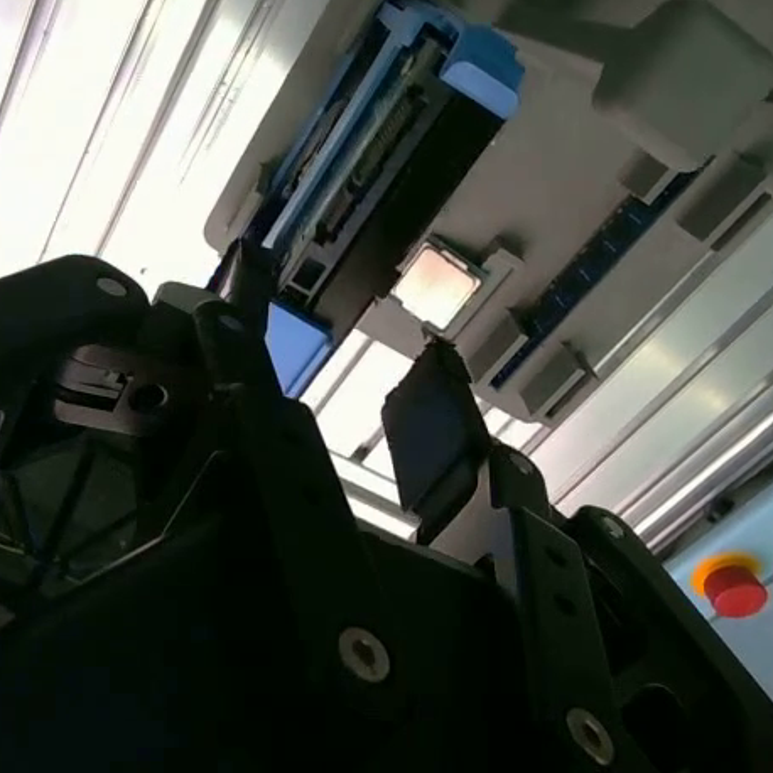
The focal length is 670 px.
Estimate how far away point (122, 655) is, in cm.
6.2
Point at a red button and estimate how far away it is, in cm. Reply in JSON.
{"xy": [735, 593], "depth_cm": 36.9}
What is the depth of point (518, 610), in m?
0.08
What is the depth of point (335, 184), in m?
0.16
